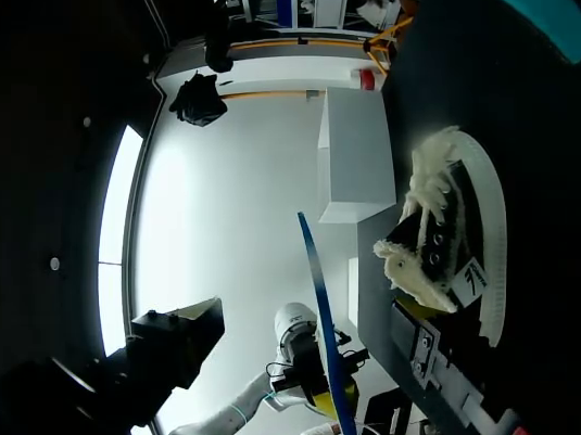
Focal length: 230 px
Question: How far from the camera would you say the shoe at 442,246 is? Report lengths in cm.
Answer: Somewhere near 15.8 centimetres.

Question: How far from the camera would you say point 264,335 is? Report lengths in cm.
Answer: Somewhere near 146.8 centimetres.

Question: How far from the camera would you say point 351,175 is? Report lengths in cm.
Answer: Somewhere near 44.7 centimetres.

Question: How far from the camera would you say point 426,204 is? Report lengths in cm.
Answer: Somewhere near 17.5 centimetres.

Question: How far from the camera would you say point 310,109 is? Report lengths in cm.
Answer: Somewhere near 183.1 centimetres.

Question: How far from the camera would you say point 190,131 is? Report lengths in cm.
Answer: Somewhere near 186.0 centimetres.

